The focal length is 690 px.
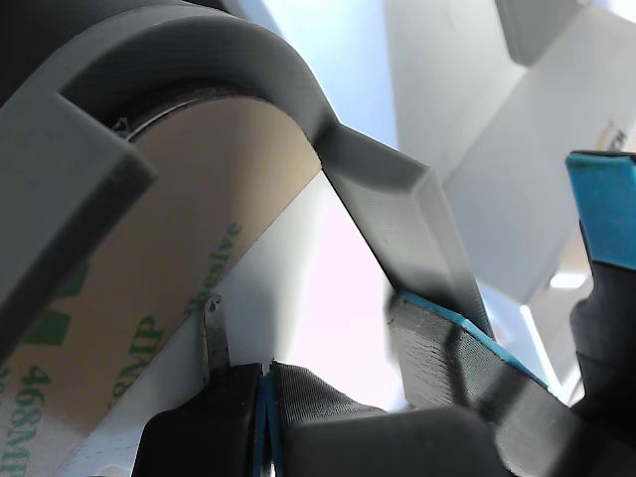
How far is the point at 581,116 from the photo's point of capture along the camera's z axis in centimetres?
33.5

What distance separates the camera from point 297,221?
11.8 cm

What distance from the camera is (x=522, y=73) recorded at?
1.168ft

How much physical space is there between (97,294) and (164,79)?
0.032 m

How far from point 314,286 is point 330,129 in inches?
1.19

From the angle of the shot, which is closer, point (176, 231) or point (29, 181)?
point (29, 181)

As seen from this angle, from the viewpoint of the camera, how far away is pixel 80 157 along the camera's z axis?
0.070 metres

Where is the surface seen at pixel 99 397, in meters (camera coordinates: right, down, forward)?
(-0.036, 0.022, 0.101)

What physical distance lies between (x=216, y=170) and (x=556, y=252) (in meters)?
0.247

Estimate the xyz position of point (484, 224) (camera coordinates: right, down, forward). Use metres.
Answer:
(0.076, -0.015, 0.331)

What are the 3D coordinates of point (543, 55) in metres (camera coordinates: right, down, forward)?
(0.123, -0.115, 0.361)

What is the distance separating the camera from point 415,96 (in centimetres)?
29.8

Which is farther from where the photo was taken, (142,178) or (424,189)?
(424,189)

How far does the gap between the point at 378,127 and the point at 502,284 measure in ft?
0.309

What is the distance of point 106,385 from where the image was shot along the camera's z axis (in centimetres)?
10.1

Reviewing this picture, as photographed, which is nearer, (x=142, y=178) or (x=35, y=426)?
(x=142, y=178)

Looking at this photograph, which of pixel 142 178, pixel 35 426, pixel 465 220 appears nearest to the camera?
pixel 142 178

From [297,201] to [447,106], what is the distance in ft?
0.730

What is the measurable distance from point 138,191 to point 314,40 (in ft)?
0.606

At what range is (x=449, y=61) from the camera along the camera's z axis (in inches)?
11.94

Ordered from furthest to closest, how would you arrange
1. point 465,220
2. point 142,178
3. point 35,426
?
point 465,220 → point 35,426 → point 142,178

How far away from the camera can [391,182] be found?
4.37 inches

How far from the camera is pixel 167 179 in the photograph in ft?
0.299
